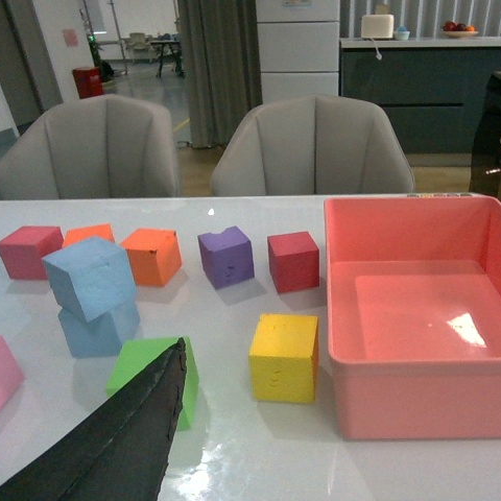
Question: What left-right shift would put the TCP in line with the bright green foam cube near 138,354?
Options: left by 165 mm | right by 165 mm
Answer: left by 165 mm

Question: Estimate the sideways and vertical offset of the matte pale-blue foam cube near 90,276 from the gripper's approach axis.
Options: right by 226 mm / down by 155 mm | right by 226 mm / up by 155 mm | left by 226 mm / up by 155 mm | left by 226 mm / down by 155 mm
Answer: left by 226 mm / down by 155 mm

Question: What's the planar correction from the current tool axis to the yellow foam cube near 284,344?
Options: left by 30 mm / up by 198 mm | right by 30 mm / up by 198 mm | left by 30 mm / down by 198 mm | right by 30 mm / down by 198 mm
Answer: left by 30 mm / down by 198 mm

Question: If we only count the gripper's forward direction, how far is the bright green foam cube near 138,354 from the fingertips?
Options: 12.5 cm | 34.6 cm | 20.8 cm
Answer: 20.8 cm

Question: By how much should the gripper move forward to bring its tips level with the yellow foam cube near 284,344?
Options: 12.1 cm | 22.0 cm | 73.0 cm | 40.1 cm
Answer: 22.0 cm

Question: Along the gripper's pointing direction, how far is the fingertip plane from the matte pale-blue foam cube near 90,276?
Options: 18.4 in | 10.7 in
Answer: 10.7 in

